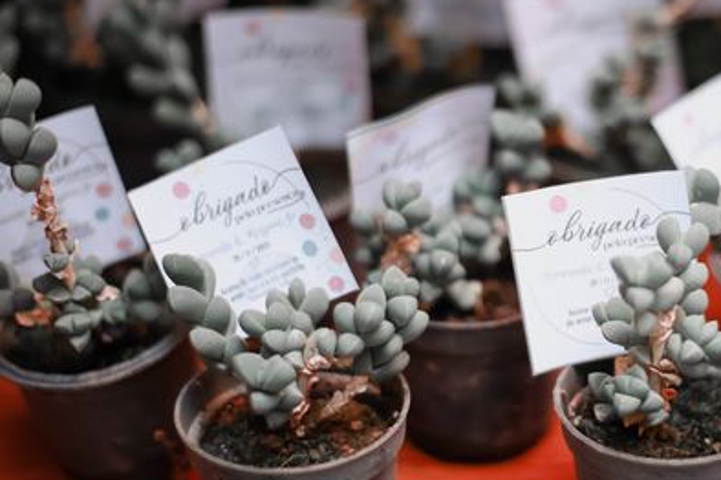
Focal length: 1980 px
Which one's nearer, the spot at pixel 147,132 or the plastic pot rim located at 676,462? The plastic pot rim located at 676,462.
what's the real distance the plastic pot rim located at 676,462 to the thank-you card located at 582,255 Approximately 65 mm.
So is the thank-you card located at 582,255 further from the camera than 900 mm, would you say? No.
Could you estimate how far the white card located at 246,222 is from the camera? Approximately 528 mm.
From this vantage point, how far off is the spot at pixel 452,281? Approximately 549 mm.
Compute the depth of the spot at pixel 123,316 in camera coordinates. Approximately 539 mm.
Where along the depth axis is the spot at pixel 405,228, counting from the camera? Approximately 534 mm.
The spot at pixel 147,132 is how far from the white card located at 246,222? Approximately 174 mm.
